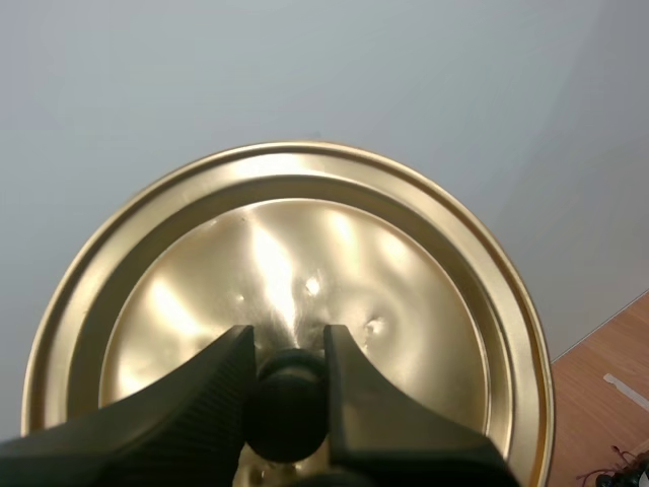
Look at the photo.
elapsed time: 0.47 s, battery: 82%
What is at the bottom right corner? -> Small dark items with thin reddish wires
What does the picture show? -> A gripper's dark jaws are in front of a round, shiny golden metal object with a dark round knob, with a pale surface behind and some wood-look floor at the right.
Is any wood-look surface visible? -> Yes, there is a wood-look surface at the lower right.
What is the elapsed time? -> The elapsed time is 0.47 s.
Can you tell me which is farther away, the point at (312, 310) or the point at (19, 28)? -> The point at (19, 28)
